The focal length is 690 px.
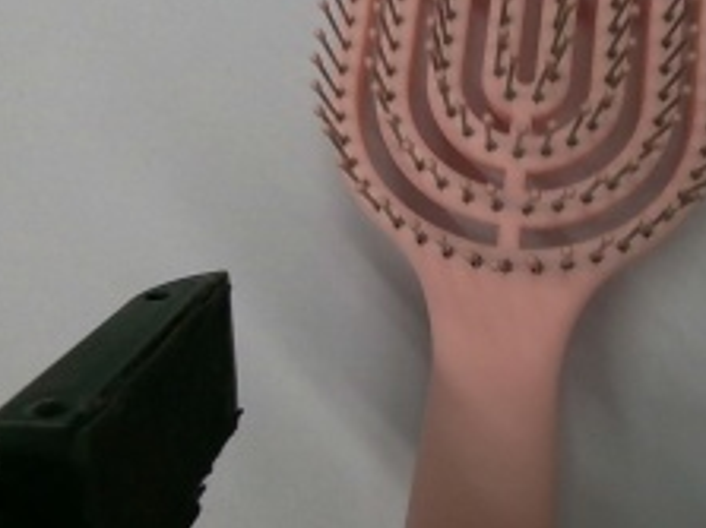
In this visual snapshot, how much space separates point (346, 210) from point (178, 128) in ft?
0.12

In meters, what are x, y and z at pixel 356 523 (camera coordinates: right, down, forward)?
(0.001, 0.048, 0.129)

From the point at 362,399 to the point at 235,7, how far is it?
82 millimetres

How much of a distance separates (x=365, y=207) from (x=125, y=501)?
6.1cm

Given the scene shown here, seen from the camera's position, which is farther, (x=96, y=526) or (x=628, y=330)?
(x=628, y=330)

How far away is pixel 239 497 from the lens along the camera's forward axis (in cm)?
13.4

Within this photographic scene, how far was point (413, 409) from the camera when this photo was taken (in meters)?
0.13

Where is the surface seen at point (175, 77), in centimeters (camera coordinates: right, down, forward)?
(-3.5, -3.8, 14.3)

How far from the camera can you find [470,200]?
11.0 cm

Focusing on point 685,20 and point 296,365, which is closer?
point 685,20

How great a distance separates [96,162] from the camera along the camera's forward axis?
145 millimetres

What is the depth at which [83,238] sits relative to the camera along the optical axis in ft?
0.47

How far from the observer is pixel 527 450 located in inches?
3.96

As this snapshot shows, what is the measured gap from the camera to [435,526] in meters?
0.10

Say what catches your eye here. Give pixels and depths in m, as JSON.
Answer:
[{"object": "brush", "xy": [536, 115], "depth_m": 0.111}]

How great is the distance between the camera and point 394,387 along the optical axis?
0.13m

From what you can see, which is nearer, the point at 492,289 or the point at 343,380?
the point at 492,289

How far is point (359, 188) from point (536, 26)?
1.67 inches
